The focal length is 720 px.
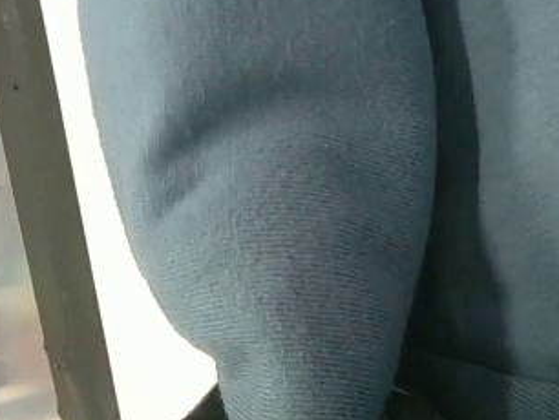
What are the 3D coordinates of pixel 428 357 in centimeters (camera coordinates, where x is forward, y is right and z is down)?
(12.7, 2.7, 2.7)

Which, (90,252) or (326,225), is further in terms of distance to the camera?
(90,252)

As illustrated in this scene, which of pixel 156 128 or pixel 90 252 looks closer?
pixel 156 128

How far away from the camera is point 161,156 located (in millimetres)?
110

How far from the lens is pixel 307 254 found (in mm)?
99

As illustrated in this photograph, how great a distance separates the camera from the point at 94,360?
366 millimetres

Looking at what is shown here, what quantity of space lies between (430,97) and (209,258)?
43 mm

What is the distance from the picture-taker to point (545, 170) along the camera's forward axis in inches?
4.15

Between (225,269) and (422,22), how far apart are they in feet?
0.170

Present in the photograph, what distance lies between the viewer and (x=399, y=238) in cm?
10.7

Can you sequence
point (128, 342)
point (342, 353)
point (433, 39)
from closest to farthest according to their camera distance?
point (342, 353)
point (433, 39)
point (128, 342)

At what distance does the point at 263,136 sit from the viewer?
10.5 cm

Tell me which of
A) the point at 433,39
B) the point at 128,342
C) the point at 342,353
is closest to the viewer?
the point at 342,353

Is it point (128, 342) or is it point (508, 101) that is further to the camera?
point (128, 342)

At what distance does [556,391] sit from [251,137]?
0.060 meters

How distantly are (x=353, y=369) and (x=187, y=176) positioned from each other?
0.037m

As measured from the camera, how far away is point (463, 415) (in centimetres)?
12.1

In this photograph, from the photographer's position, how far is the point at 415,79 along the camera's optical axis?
0.370 ft

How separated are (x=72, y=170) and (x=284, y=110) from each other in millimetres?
245

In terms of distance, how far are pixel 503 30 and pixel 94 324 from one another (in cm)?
28.5

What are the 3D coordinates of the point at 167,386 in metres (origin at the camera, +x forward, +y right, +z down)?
(0.275, -0.043, 0.068)

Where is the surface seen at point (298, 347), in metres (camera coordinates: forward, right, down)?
(0.096, 0.003, 0.019)

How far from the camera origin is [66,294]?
38.8 centimetres
